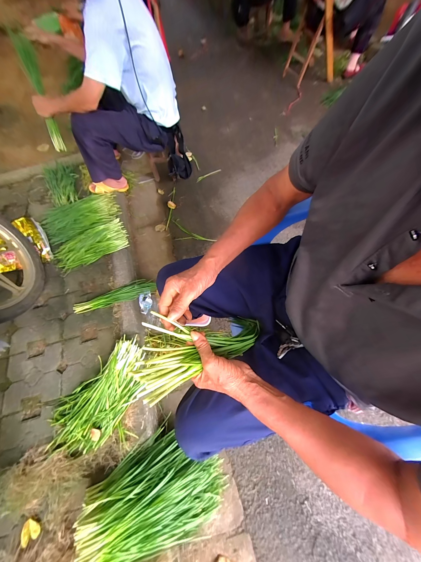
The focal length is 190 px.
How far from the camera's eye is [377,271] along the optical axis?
216 mm

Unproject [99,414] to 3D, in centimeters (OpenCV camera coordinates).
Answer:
(-43.0, 51.4, 73.2)

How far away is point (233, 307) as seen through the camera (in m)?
0.516

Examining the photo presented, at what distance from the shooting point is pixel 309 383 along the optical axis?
1.249 feet

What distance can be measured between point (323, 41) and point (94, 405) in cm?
274.4

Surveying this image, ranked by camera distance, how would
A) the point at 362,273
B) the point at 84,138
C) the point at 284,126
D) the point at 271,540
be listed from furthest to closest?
the point at 284,126
the point at 84,138
the point at 271,540
the point at 362,273

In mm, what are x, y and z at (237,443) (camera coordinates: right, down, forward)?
(55, 330, 385)

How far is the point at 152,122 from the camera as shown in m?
0.939

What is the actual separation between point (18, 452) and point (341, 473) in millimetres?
1110

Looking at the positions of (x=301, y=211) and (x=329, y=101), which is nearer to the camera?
(x=301, y=211)

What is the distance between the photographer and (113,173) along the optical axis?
1081 millimetres

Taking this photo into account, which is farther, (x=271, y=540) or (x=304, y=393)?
(x=271, y=540)

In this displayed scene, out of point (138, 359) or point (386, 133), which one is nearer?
point (386, 133)

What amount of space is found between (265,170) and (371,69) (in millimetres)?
1250

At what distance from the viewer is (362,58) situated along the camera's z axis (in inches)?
64.56

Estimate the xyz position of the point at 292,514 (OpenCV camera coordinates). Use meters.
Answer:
(0.290, 0.826, 0.672)

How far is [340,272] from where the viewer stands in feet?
0.814

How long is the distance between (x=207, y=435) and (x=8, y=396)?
968mm

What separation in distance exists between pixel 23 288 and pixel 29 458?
69.7 centimetres

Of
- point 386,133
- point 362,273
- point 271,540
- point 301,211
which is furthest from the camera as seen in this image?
point 271,540

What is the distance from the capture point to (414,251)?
0.555 ft

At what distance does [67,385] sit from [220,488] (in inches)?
29.28

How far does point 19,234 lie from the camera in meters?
0.971
